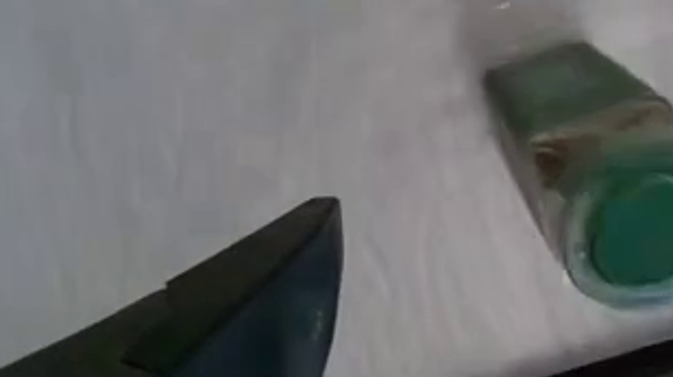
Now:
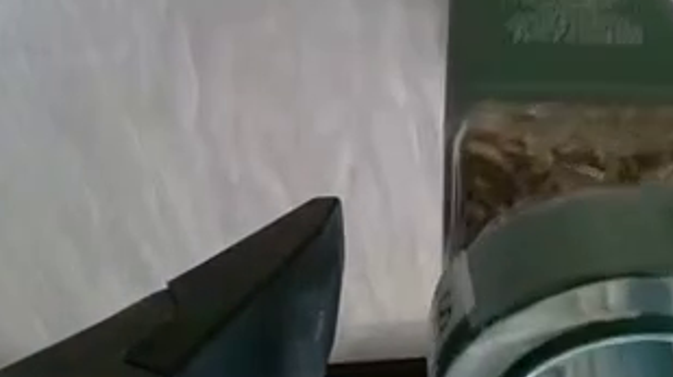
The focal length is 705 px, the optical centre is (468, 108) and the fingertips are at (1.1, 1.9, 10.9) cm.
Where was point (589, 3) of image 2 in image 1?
[568, 81]
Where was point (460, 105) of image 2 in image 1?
[522, 138]
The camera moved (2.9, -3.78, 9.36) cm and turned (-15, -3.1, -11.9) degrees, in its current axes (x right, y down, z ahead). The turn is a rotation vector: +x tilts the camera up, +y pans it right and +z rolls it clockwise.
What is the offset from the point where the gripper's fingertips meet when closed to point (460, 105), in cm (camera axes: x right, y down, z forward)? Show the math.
In image 1: (522, 138)
Lens distortion: small
Without the rotation = (522, 138) rotated by (15, 3.1, 11.9) degrees = (574, -33)
Parallax in y = -33 − 105 = -138 px
Pixels from centre = -33 − 108 = -141 px
Depth = (focal length × move down − pixels from centre × move ahead) ÷ parallax = (705 × (-3.78) − (-141) × 9.36) ÷ (-138) = (-2664.9 − (-1319.76)) ÷ (-138) = -1345.14 ÷ (-138) = 9.7 cm
Right of the camera = (x − centre x) × depth ÷ focal length = (460 − 468) × 9.7 ÷ 705 = -0.1 cm
Down from the camera = (y − centre y) × depth ÷ focal length = (105 − 108) × 9.7 ÷ 705 = 0.0 cm
Offset = (right, down, depth) − fingertips = (-0.1, 0.0, 9.7) − (1.1, 1.9, 10.9) = (-1.2, -1.9, -1.2) cm
Would closing now pinch that exact spot? no
